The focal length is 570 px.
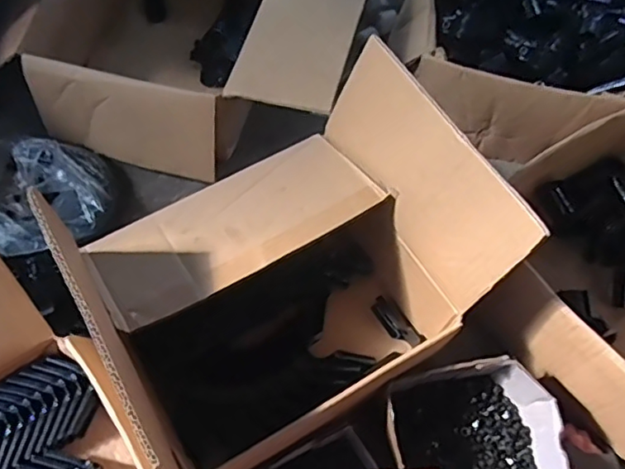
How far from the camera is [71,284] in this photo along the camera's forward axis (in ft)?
1.432

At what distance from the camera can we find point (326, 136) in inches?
26.74

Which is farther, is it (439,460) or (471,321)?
(471,321)

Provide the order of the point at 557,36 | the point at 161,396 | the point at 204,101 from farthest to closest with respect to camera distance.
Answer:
the point at 557,36 > the point at 204,101 > the point at 161,396

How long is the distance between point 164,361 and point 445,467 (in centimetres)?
33.7

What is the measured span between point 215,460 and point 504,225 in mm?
380

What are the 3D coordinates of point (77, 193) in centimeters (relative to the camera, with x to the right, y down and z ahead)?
(-30.9, -5.3, 73.5)

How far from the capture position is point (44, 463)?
524 mm

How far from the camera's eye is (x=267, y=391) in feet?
2.122

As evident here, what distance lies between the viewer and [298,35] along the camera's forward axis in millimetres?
748

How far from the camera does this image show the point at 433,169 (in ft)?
1.840

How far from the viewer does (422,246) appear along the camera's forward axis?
1.974 feet

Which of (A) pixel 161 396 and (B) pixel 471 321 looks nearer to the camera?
(A) pixel 161 396

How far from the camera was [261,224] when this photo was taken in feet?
1.963

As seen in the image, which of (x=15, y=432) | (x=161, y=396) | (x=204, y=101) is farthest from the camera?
(x=204, y=101)

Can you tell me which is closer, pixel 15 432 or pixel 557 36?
pixel 15 432

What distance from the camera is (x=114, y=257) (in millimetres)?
583

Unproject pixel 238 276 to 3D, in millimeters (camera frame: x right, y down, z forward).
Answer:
(-73, 42, 558)

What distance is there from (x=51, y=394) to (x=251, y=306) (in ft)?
0.780

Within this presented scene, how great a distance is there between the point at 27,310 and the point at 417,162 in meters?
0.411

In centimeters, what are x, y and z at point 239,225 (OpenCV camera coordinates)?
(-7.8, -0.9, 60.1)

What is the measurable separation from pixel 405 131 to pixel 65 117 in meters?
0.481

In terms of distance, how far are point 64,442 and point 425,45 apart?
0.654 m
